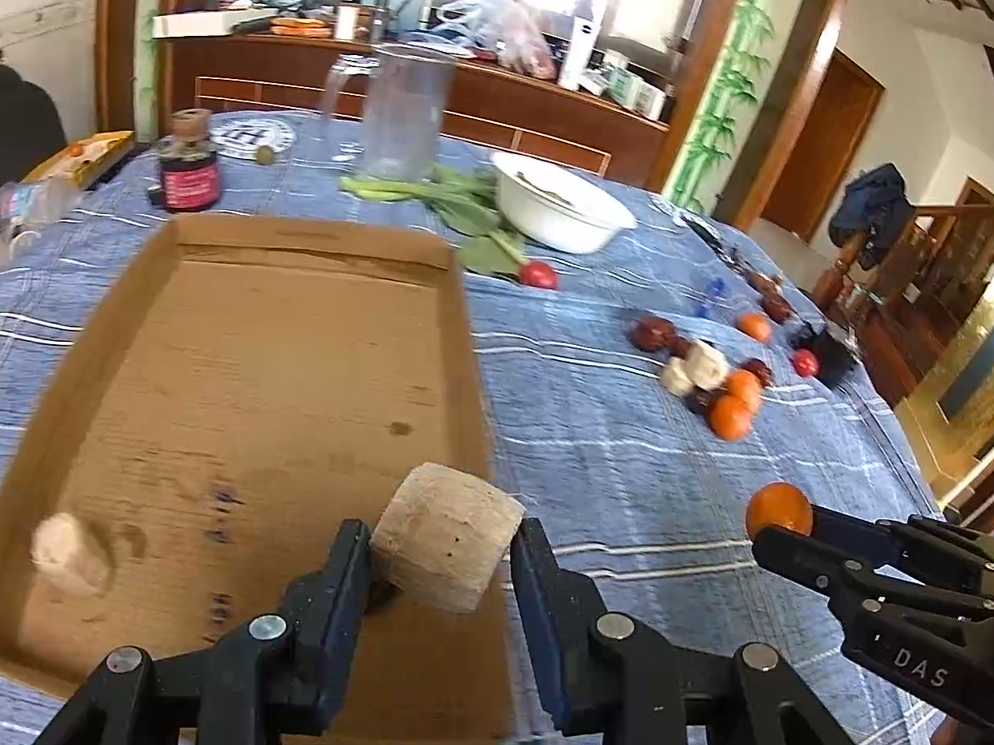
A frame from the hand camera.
Operator: How much is the width of the beige chunk (mm)? A rough figure will do. Tell me briefly.
Robot: 29 mm
Operator: Please compute the straight-line distance between the beige chunk @ [447, 537] and the cardboard tray @ [252, 354]. Use mm. A rough figure will do. Tell me briefly.
Robot: Best guess: 202 mm.
